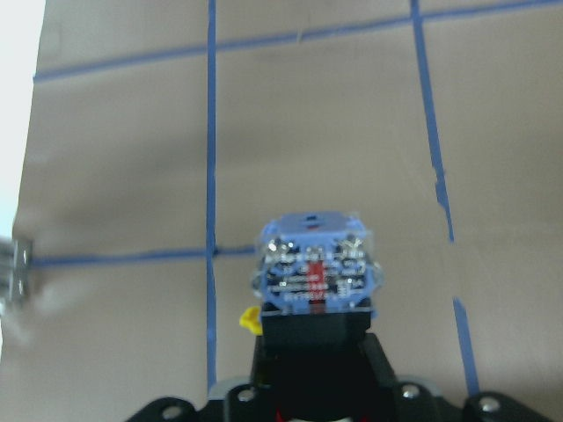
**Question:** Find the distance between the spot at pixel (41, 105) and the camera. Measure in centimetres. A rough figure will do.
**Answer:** About 52 centimetres

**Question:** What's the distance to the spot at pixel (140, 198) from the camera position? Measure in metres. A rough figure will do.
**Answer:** About 0.46 metres

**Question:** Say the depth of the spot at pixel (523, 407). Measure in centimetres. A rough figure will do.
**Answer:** About 10 centimetres

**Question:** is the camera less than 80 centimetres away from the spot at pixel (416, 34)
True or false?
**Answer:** True

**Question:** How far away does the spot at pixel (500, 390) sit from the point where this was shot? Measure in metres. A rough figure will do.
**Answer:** About 0.35 metres

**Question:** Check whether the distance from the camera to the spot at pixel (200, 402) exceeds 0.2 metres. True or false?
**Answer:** True

